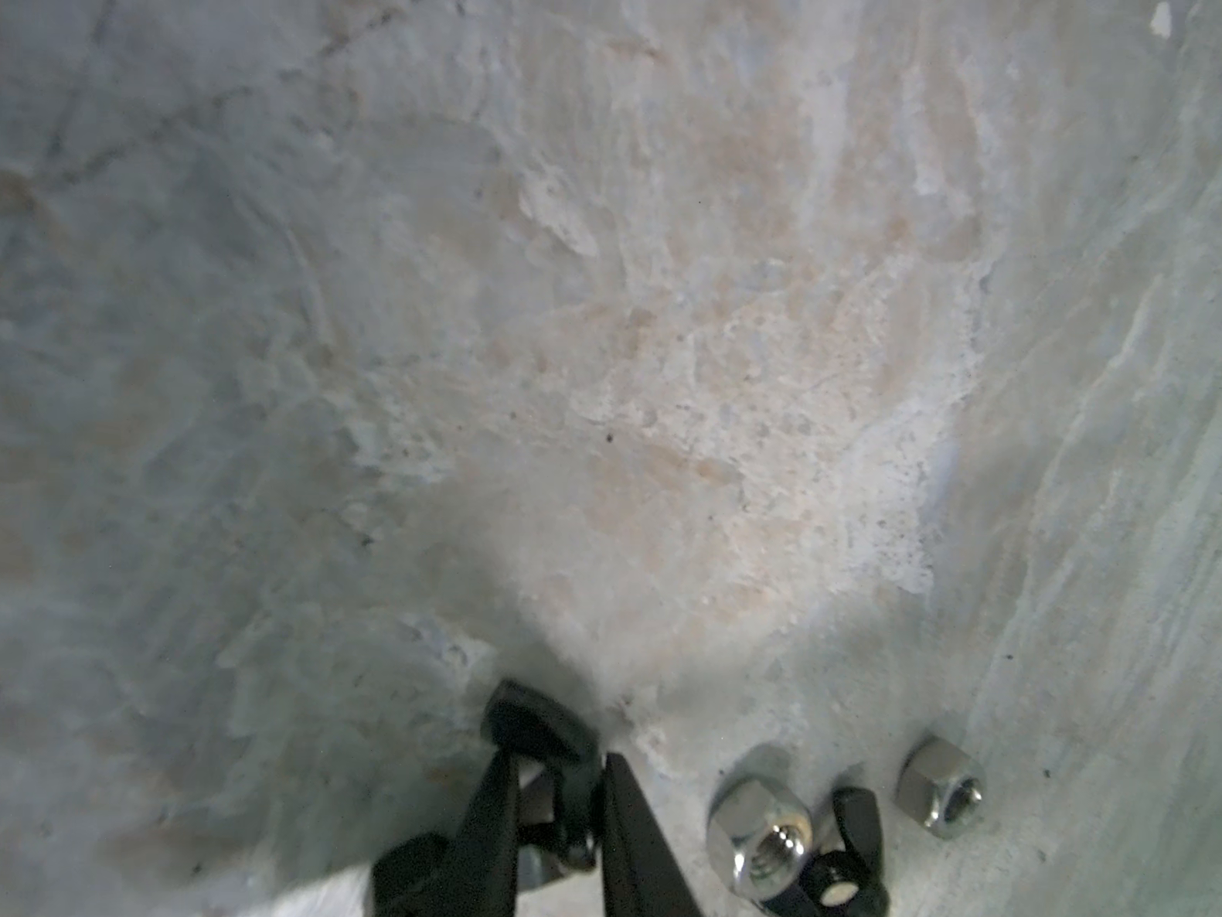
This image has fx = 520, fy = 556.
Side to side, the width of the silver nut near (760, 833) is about 24 mm.
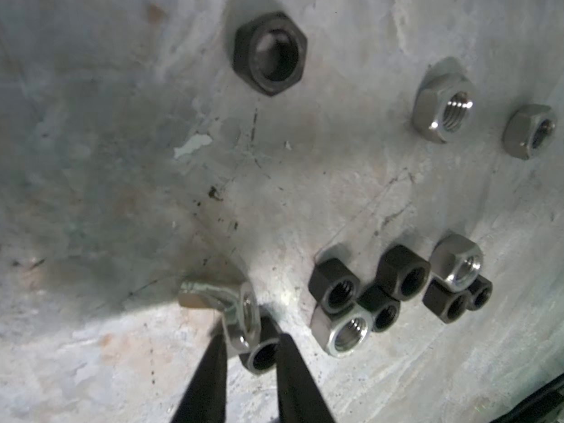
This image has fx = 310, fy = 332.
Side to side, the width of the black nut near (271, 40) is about 18 mm.
